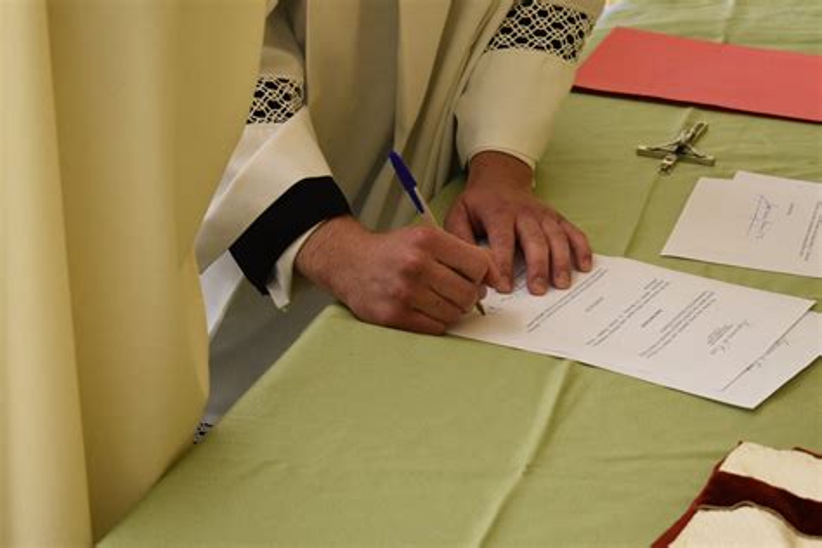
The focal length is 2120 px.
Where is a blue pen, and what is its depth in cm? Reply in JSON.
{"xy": [417, 196], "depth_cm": 172.5}
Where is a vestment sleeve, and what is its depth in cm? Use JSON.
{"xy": [273, 176], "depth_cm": 173.5}
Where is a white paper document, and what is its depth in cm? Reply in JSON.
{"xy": [642, 325], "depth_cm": 161.0}
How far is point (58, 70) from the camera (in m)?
1.33
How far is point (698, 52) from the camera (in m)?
2.25
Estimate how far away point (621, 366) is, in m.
1.55
